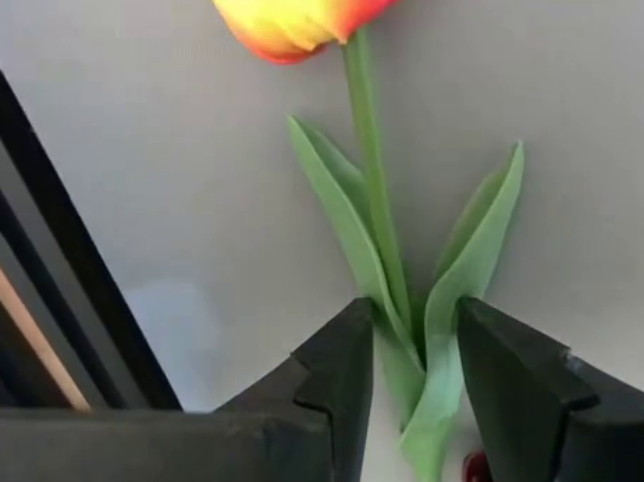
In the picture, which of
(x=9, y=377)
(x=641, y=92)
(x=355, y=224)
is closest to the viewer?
(x=641, y=92)

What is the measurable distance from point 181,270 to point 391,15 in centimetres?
7.5

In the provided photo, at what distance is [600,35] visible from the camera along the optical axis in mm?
69

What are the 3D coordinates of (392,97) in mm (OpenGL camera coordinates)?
(13, 26, -82)

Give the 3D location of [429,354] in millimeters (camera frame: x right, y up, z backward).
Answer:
(26, -28, -108)

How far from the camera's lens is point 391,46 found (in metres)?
0.08

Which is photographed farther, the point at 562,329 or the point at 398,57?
the point at 562,329

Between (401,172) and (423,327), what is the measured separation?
3.9cm

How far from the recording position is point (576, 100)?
0.245ft

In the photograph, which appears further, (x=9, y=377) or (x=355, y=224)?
(x=9, y=377)

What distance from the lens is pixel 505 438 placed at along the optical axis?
7.7 cm

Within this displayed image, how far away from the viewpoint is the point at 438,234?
0.310 ft

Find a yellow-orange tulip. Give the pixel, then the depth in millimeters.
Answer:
[298,20], 73 millimeters

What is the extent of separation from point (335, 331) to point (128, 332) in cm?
7.1

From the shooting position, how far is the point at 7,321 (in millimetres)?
135

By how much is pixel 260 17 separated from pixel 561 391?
0.07 meters

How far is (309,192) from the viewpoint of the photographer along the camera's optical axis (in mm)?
99

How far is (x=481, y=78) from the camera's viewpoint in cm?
7.6
